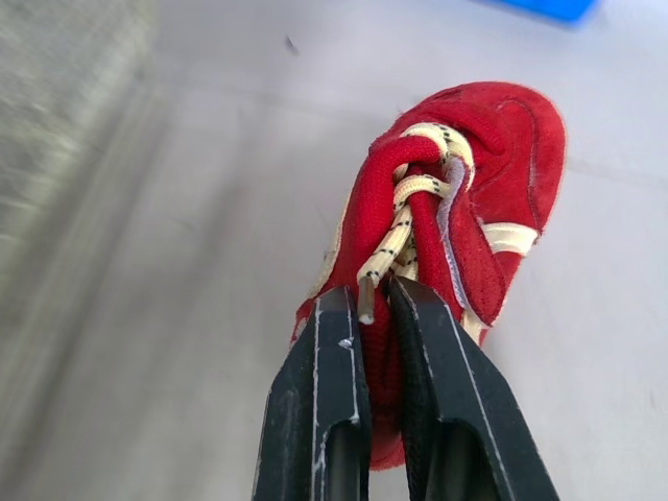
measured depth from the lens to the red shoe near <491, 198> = 12.7 cm
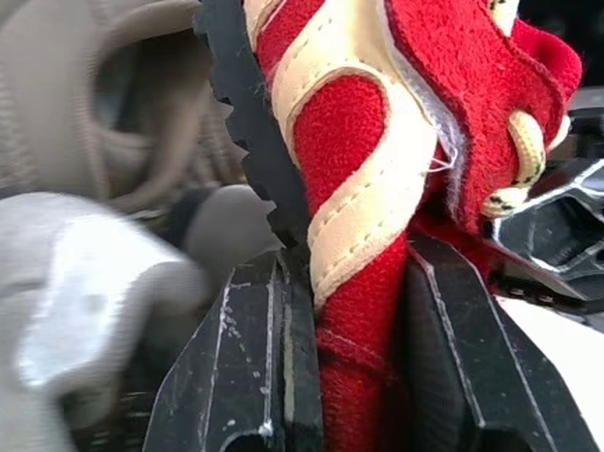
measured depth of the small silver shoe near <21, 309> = 10.6 cm
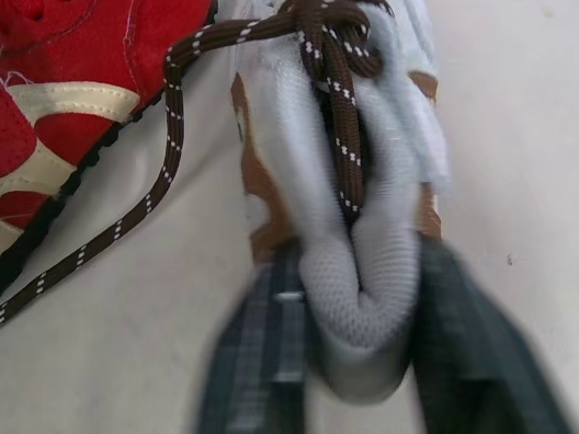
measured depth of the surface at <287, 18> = 8.3 cm
